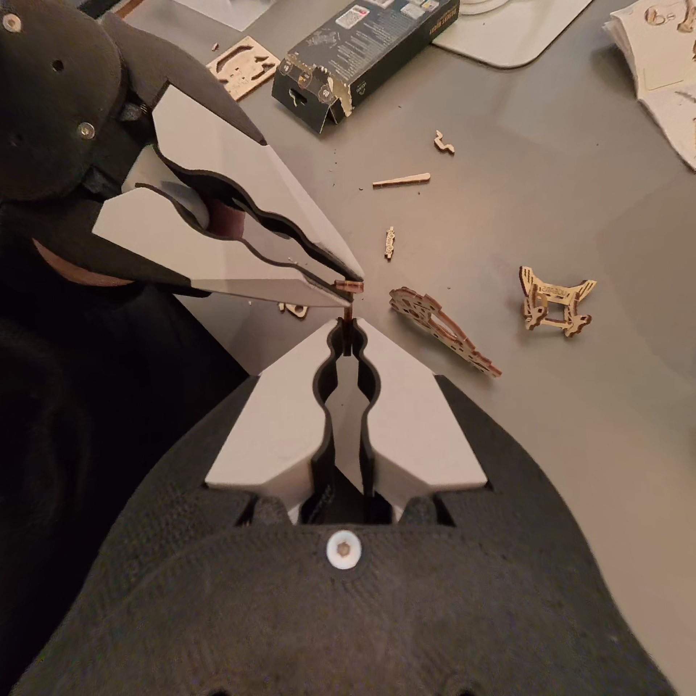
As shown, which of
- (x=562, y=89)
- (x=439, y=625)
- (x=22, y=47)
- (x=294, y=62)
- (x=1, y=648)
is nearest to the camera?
(x=439, y=625)

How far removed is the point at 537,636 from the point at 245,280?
4.82 inches

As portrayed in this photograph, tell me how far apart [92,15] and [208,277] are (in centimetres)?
69.4

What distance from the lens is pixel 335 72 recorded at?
0.979 feet

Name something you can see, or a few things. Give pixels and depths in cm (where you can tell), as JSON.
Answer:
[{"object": "small crosspiece", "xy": [349, 286], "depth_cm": 12.8}, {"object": "upright strip", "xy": [347, 333]}, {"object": "dark box", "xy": [362, 60], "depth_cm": 29.7}, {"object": "desk", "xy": [527, 433], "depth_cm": 20.0}]

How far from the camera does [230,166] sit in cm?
11.5

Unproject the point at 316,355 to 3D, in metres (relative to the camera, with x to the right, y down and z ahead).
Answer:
(-0.011, 0.003, 0.104)

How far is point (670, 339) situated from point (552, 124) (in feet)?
0.700

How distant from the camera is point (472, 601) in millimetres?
44

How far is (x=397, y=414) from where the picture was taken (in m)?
0.081

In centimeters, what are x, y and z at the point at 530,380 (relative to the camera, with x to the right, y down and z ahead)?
(13.1, 2.4, 20.9)

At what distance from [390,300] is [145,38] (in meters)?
0.185

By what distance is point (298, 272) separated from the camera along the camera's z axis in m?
0.119

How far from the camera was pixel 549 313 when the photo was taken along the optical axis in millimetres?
221

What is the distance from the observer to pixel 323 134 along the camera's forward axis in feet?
1.032

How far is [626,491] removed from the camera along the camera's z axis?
0.181 metres

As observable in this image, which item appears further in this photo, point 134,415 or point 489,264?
point 489,264

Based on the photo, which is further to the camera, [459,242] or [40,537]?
[459,242]
